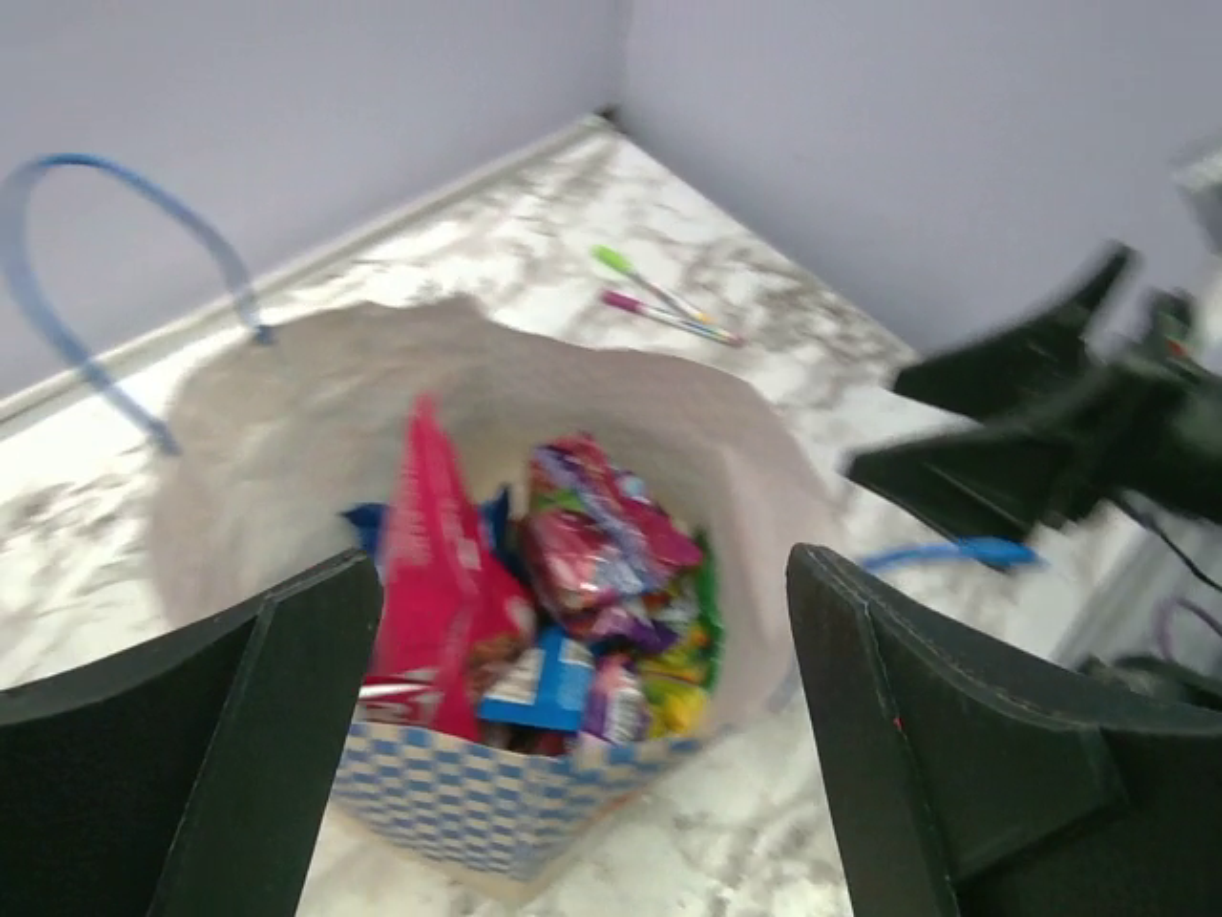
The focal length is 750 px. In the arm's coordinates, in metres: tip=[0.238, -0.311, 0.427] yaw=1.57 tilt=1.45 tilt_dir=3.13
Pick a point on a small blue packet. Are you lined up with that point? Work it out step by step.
Small blue packet: at (541, 692)
Where the gripper would land if lowered vertically: (542, 832)
Offset right in the picture ≈ -0.005 m
Offset up in the picture ≈ 0.055 m
Picture right, in the arm's axes = (cos(yaw), sin(yaw)) = (cos(1.57), sin(1.57)) = (0.001, 1.000)
Picture up, in the arm's axes = (-sin(yaw), cos(yaw)) = (-1.000, 0.001)
Move = offset right × picture right + offset up × picture up = -0.005 × (0.001, 1.000) + 0.055 × (-1.000, 0.001) = (-0.055, -0.005) m
Target = tip + move = (0.238, -0.311) + (-0.055, -0.005) = (0.183, -0.316) m
Length of the move = √((-0.055)² + (-0.005)²) = 0.055 m
Lined up (within 0.02 m)? 0.055 ≥ 0.02, so no
